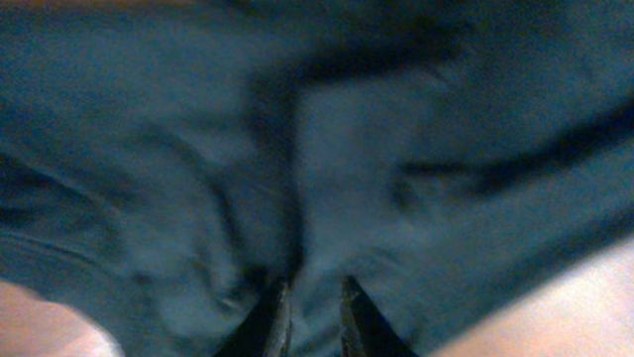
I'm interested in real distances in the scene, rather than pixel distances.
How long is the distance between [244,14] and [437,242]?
14.4 centimetres

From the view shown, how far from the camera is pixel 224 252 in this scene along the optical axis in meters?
0.152

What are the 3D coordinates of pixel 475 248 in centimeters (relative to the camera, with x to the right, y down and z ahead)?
(8.9, 3.9, 18.1)

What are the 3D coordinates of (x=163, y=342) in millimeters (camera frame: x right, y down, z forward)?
(-79, 83, 163)

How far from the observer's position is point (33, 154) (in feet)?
0.396

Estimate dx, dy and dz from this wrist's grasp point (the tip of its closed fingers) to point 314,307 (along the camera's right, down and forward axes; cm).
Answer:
(-0.1, 3.6, 7.9)

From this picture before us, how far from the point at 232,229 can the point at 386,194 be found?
75 millimetres

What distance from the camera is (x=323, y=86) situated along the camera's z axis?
134 mm

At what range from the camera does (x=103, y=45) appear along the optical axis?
0.372 ft

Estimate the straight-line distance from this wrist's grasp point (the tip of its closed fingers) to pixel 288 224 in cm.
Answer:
6.1

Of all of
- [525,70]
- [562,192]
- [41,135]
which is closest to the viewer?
[41,135]

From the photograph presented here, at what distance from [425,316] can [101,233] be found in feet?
0.580

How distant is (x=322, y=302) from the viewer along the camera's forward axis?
0.571 feet

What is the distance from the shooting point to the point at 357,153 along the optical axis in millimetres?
147

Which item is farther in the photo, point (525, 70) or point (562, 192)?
point (562, 192)

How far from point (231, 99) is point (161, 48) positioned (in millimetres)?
30

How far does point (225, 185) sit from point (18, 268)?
93mm

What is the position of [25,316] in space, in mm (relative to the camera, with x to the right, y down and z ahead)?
(-132, 62, 143)

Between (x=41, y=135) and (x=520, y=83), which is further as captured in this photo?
(x=520, y=83)

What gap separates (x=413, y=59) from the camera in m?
0.137

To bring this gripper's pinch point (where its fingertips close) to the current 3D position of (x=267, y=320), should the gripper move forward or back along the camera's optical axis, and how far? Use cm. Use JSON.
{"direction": "back", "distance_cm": 1.9}

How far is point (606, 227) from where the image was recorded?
0.197 meters

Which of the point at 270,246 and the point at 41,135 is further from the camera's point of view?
the point at 270,246

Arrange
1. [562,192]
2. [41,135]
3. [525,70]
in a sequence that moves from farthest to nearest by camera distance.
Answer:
[562,192], [525,70], [41,135]

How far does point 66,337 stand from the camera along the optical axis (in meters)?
0.151

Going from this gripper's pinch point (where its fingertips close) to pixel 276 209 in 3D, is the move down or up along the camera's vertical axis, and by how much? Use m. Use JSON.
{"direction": "up", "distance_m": 0.020}

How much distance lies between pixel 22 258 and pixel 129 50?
0.323ft
